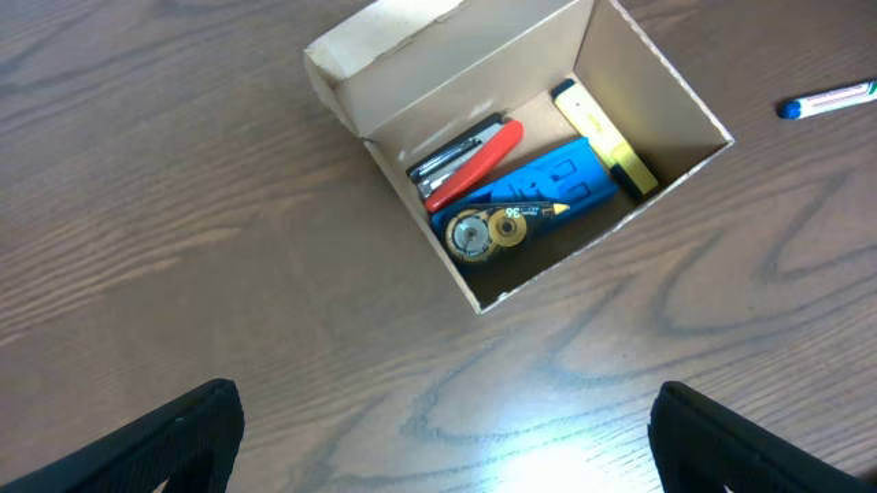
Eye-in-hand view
### Still short of the blue-capped marker at (805,107) after the jaws advance 20 cm straight ahead? Yes or no?
yes

### Relative to the gripper, how far over to the left or right is the blue-capped marker at (805,107)?
right by 29.0 cm

### Looking at the wrist camera feed, what's the up/down separation between the blue-capped marker at (805,107) and the gripper's pointing line?
up by 1.8 cm

